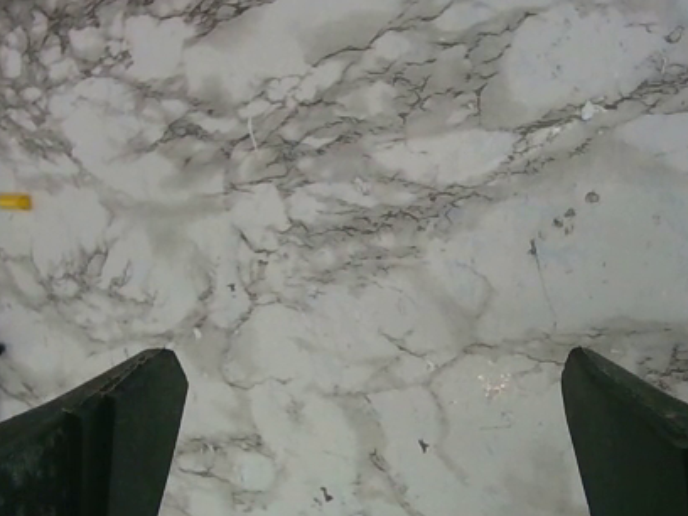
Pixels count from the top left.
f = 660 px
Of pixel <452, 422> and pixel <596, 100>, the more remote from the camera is pixel <452, 422>.
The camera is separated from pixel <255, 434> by 418 millimeters.
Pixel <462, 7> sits 310 millimeters from the camera.
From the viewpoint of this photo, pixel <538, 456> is 311 millimeters away.
